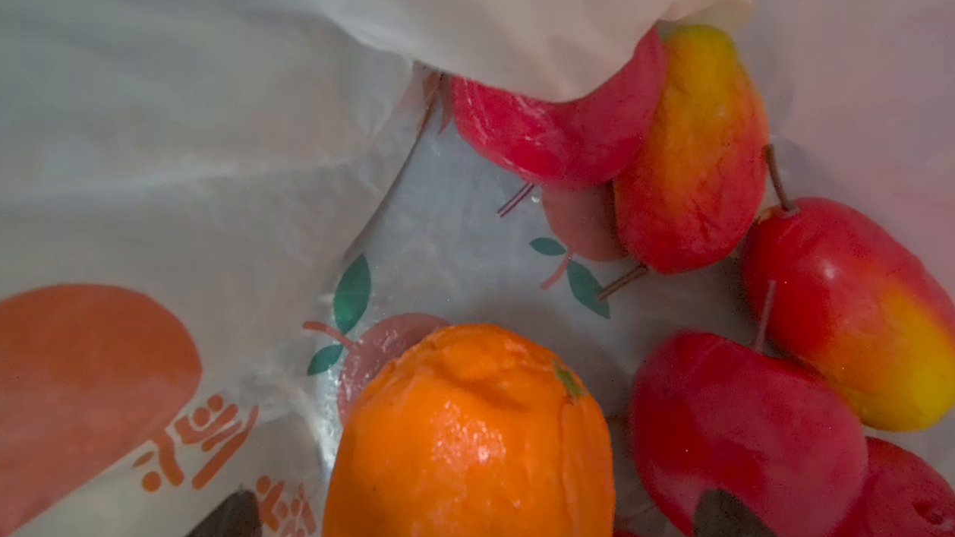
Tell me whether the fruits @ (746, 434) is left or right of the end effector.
right

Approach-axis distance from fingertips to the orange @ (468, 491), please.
0.3 in

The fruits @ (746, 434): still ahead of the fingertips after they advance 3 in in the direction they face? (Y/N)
N

